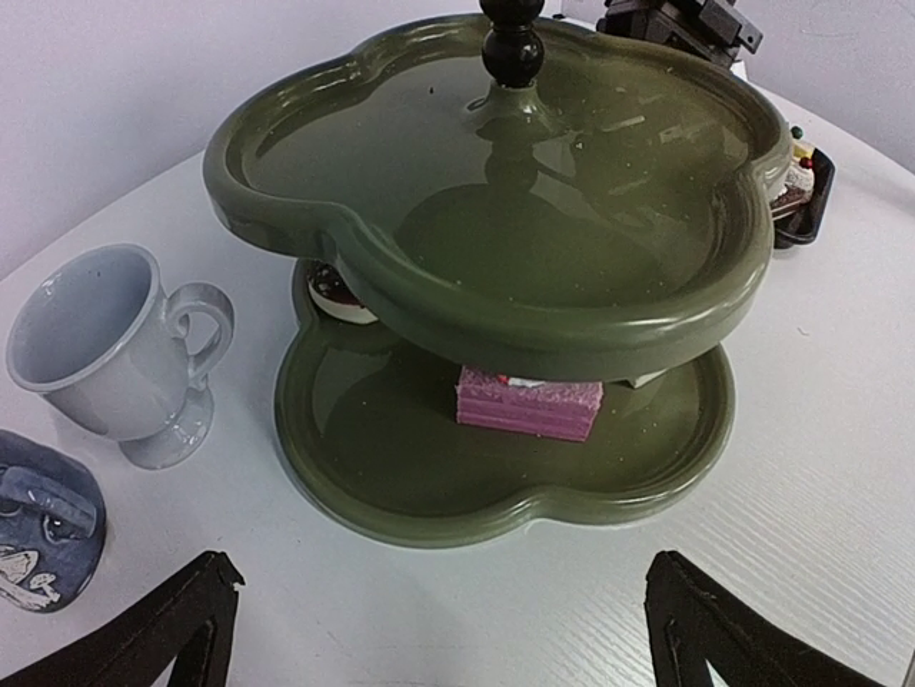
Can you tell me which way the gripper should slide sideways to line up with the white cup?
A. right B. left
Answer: B. left
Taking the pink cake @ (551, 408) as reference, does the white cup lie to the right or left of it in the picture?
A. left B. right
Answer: A. left
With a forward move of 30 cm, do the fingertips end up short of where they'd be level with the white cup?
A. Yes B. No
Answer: B. No
